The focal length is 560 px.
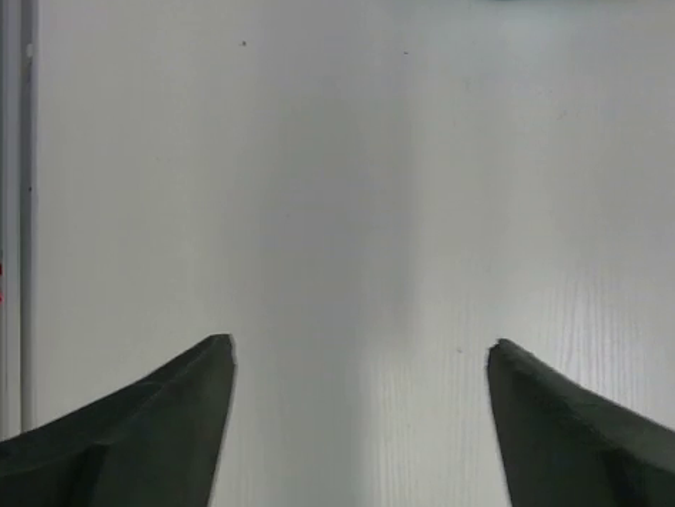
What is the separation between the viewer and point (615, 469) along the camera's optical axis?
7.2 cm

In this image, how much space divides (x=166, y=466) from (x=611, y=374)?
35.7cm

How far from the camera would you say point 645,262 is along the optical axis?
1.246 ft

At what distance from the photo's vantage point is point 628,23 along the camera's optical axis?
38.8 centimetres

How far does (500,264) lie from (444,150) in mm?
88

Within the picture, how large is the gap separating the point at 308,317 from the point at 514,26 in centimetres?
24.7

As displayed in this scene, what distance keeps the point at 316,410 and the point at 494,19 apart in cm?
29.8

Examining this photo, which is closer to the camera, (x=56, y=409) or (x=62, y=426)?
(x=62, y=426)

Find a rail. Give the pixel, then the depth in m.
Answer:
(9, 182), 0.399 m

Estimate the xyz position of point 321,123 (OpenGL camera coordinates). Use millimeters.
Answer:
(-11, 89, -390)

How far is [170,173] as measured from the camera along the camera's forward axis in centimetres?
39.1

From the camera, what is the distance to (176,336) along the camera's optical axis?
0.385m

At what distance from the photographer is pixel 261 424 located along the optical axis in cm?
38.1

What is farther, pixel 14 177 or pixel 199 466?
pixel 14 177

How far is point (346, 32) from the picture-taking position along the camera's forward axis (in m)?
0.393

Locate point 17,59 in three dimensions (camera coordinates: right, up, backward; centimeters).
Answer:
(-22.7, 13.8, -40.7)

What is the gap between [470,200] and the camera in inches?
15.15
